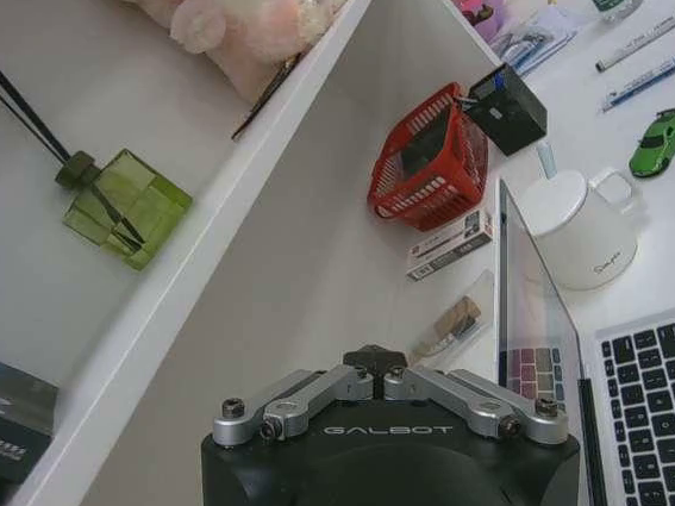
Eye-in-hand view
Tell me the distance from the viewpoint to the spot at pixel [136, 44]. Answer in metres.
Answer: 0.56
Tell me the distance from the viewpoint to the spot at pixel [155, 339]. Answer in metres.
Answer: 0.22
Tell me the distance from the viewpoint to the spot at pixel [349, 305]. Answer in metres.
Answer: 0.58
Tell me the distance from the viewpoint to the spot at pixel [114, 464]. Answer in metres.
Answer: 0.40
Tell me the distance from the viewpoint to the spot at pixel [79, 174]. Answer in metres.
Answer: 0.44
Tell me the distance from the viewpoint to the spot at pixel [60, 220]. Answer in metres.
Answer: 0.45
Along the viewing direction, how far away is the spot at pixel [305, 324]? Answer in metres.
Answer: 0.54
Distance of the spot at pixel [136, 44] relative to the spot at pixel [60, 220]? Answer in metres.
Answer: 0.25
